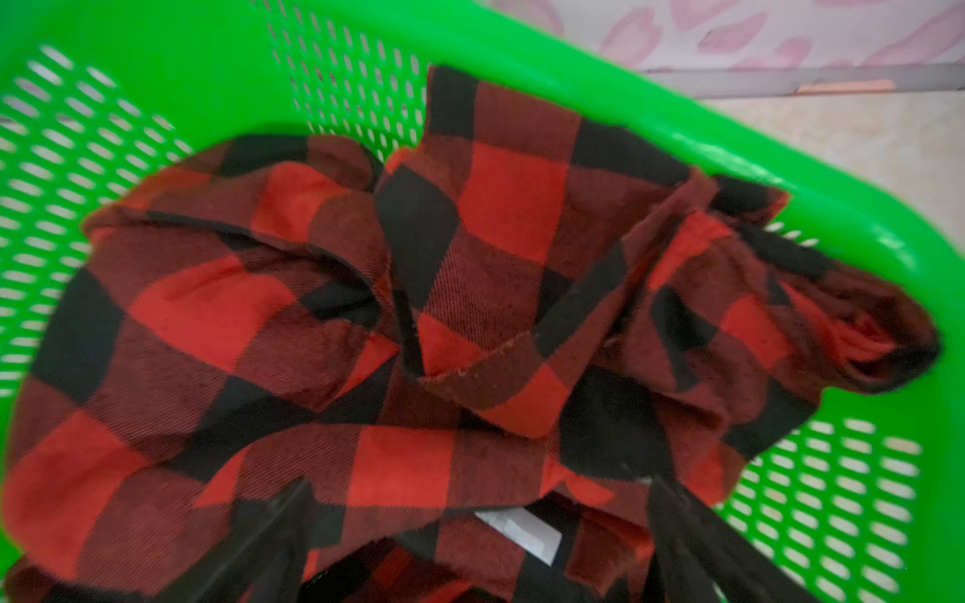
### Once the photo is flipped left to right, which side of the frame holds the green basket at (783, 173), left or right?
left

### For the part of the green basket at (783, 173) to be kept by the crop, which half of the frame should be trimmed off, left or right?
left

